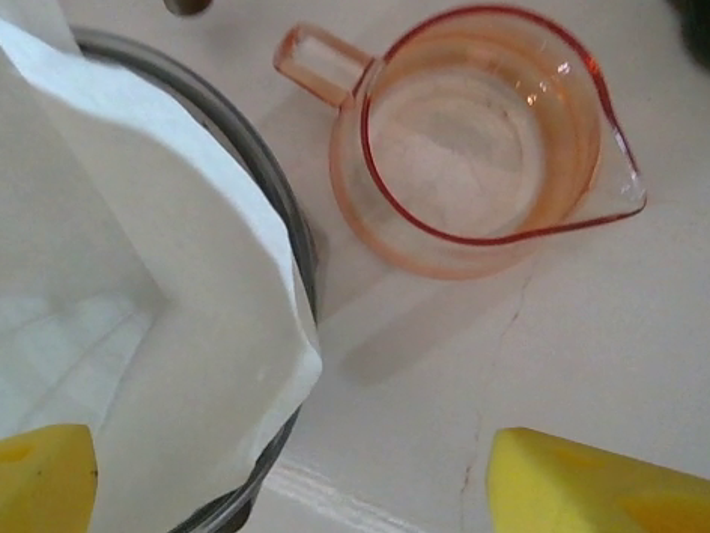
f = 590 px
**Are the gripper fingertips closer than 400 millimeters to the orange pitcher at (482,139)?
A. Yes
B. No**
A

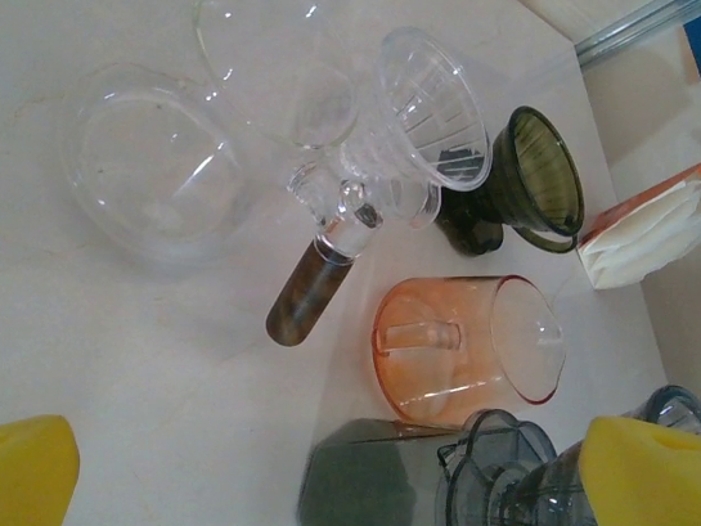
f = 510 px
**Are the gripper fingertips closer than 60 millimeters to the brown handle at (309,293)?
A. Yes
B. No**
B

